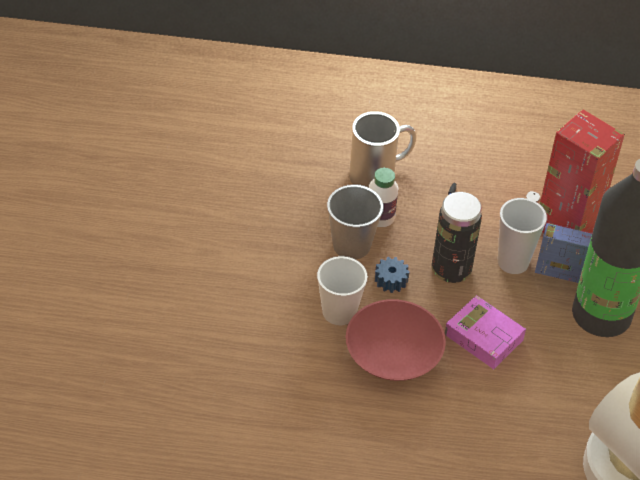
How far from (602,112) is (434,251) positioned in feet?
1.51

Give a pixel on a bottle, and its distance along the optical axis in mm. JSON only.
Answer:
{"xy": [386, 194], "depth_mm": 2161}

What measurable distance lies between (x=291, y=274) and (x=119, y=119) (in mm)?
420

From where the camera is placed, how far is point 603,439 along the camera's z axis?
188.1 cm

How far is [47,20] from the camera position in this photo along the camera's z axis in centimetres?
260.8

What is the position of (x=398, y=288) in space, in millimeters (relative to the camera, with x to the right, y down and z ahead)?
(115, 71, 2126)

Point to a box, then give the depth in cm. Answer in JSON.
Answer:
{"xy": [485, 332], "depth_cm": 205.5}

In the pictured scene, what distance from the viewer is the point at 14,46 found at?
2.44 meters

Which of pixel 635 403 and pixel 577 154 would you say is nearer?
pixel 635 403

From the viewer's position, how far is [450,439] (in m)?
1.97

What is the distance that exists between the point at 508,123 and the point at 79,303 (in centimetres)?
76.1

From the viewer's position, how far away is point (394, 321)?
2082mm

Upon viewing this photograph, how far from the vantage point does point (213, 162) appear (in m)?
2.29

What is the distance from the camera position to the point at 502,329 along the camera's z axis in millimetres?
2059

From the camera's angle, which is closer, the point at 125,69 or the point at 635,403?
the point at 635,403

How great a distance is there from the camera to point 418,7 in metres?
2.48

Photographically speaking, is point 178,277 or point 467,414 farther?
point 178,277

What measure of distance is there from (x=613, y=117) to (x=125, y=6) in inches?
34.12

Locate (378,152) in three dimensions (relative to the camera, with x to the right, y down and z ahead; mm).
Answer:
(88, -132, 2190)
